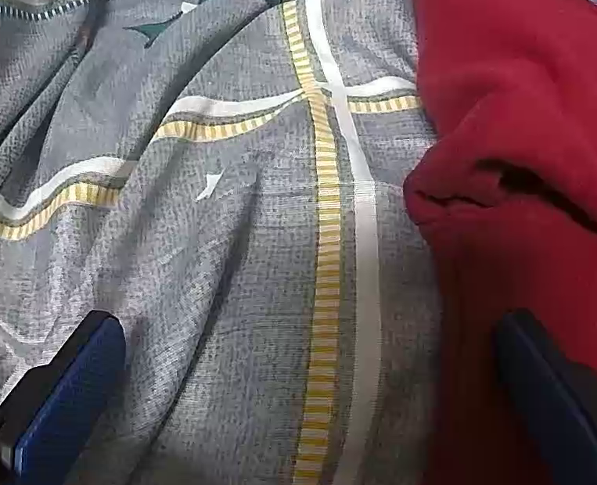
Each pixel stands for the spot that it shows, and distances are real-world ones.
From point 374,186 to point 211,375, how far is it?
0.242ft

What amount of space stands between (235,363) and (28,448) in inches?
2.49

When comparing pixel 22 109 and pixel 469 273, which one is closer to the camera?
pixel 469 273

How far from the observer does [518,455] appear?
10.4 cm

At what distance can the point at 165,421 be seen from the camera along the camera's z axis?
0.387 ft

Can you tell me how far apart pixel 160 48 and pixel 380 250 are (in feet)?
0.380

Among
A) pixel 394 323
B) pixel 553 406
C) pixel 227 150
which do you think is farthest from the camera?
pixel 227 150

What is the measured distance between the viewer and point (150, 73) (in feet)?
0.554

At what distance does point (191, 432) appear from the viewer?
4.55 inches

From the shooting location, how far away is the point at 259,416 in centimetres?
11.6

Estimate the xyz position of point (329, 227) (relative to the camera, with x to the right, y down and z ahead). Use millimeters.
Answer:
(9, -4, 142)

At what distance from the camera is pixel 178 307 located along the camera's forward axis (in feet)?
0.428

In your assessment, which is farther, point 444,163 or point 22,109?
point 22,109

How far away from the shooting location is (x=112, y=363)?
0.109m

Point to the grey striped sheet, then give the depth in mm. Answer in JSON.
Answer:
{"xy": [162, 208], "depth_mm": 147}

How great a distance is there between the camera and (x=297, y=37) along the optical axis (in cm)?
18.6

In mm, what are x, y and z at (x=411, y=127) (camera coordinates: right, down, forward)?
(40, -40, 164)

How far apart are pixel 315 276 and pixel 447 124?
6.4 centimetres
